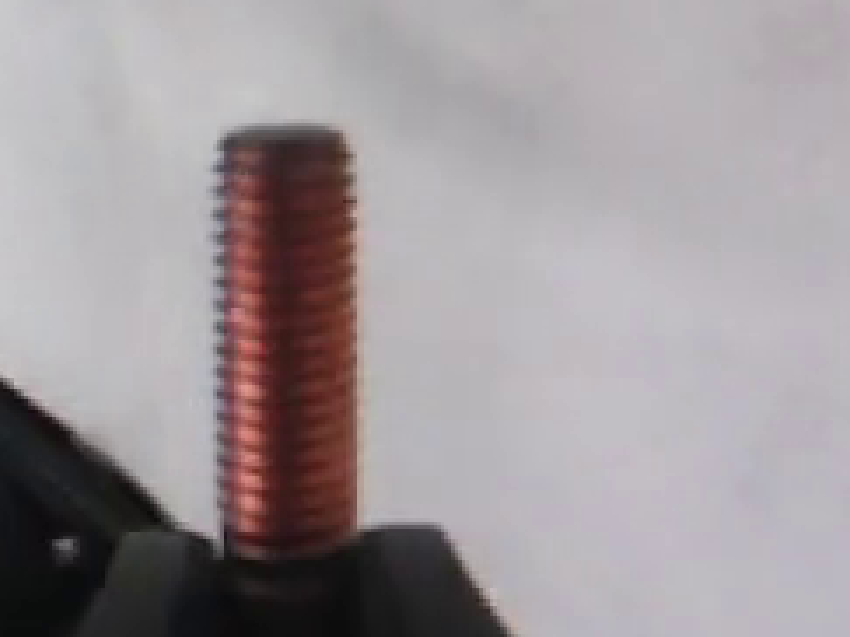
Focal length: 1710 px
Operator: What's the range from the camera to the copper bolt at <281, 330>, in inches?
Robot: Around 4.2 in.
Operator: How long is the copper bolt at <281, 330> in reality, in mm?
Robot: 27 mm, roughly.
